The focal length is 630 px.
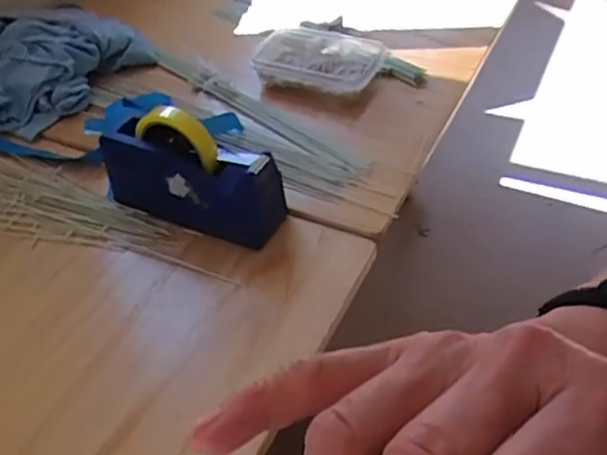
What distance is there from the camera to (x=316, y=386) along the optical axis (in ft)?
0.596

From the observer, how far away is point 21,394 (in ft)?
1.973

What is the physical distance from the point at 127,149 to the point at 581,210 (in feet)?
3.687

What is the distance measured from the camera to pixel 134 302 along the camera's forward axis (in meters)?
0.669

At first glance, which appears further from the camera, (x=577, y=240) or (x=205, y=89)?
(x=577, y=240)

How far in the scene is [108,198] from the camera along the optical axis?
0.755 m

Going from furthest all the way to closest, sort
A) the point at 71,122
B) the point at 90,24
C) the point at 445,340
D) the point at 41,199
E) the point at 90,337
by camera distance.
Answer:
the point at 90,24 > the point at 71,122 > the point at 41,199 > the point at 90,337 > the point at 445,340

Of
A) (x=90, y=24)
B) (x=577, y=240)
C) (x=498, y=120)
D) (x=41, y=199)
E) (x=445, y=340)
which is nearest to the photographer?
(x=445, y=340)

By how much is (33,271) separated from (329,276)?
0.326 meters

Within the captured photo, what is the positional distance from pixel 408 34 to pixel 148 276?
1.969 ft

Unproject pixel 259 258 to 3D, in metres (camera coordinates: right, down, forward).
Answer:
(-0.049, 0.035, 0.698)

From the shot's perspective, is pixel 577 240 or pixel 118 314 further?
pixel 577 240

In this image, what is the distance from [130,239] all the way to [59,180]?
6.25 inches

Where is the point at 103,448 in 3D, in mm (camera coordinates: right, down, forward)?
(-190, 210, 601)

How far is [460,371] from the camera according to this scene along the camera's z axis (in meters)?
0.170

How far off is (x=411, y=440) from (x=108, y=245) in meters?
0.612

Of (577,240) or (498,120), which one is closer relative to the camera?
(577,240)

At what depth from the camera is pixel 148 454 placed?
607mm

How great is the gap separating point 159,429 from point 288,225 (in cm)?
25.8

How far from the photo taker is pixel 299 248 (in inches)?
28.12

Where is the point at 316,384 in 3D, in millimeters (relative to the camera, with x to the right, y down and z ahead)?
(4, 45, 182)

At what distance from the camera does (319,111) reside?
34.54 inches

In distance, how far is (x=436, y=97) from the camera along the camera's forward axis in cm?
87.4
